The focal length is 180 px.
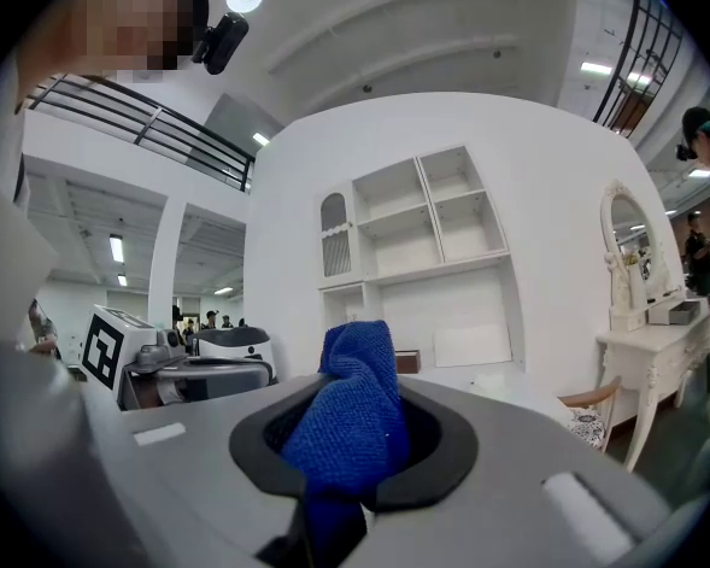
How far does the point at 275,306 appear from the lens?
161.4 cm

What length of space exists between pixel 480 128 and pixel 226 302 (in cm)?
612.6

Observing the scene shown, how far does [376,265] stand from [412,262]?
0.230 meters

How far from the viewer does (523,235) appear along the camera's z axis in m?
0.765

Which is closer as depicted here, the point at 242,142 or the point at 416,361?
the point at 416,361

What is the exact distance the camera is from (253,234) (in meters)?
1.953

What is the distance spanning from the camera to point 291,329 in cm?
148.5

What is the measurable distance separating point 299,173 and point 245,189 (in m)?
1.259

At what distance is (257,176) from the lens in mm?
2165

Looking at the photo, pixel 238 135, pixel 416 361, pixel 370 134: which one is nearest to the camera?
pixel 416 361

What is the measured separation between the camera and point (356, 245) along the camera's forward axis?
977 millimetres

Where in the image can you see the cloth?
(355,420)

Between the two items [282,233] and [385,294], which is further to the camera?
[282,233]

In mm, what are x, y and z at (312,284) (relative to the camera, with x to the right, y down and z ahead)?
(-332, 1, 1415)

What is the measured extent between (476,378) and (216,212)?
2609 mm

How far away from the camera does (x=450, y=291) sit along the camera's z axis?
968 mm

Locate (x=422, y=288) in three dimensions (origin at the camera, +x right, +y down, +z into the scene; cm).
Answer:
(40.2, 3.0, 104.5)

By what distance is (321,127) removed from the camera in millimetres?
1670
